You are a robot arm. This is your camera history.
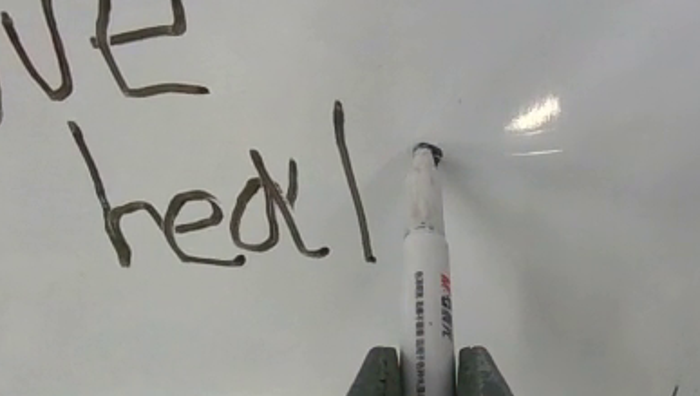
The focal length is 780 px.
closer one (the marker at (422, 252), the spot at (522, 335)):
the marker at (422, 252)
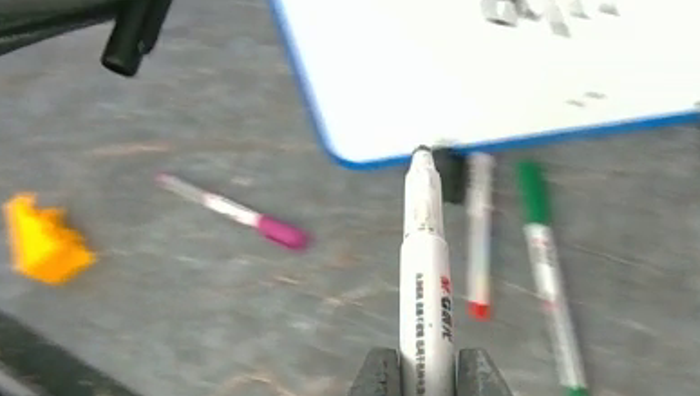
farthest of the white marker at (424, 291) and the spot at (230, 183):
the spot at (230, 183)
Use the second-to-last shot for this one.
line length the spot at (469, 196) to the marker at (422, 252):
4.5 cm
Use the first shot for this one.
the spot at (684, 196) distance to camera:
17.4 cm
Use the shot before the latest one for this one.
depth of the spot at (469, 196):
18.5 cm
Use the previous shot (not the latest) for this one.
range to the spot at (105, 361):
24.7 cm
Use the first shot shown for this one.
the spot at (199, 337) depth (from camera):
23.3 cm
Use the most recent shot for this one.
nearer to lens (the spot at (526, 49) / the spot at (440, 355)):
the spot at (440, 355)
